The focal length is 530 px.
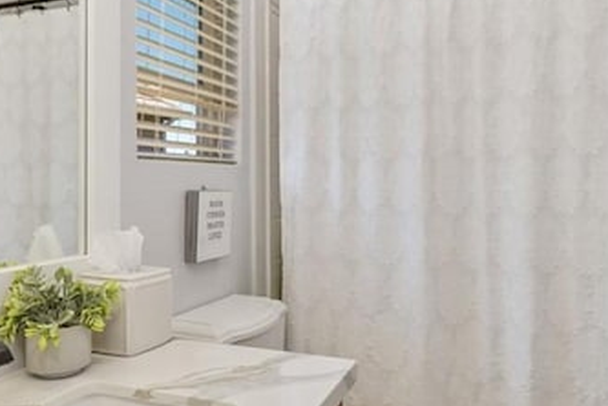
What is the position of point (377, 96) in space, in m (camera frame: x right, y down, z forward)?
(0.24, -0.36, 1.78)

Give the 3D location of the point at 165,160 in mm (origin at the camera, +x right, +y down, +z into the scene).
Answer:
(-374, -117, 1423)

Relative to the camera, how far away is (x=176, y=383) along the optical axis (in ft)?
2.96

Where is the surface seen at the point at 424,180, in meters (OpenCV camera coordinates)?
(0.39, -0.08, 1.73)

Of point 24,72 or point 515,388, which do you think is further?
point 515,388

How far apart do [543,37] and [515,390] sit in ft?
3.53

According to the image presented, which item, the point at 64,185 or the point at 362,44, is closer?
the point at 64,185

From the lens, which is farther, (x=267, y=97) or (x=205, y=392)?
(x=267, y=97)

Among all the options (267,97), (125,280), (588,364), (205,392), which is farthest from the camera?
(267,97)

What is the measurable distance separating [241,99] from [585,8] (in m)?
1.11

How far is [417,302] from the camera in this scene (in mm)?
1750

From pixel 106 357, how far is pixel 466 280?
1.13 m

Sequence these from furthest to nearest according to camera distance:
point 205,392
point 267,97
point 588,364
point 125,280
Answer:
point 267,97 → point 588,364 → point 125,280 → point 205,392

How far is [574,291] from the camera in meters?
1.61

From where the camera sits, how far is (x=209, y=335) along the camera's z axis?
1.35m

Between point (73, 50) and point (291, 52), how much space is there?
917mm

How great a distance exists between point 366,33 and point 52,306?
1.31 meters

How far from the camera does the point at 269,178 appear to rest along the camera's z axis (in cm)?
202

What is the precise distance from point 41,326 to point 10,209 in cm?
23

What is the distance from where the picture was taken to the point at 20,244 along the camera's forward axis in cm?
99

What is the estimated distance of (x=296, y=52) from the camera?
1865mm

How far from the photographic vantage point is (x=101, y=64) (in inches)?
45.1

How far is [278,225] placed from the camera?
82.4 inches
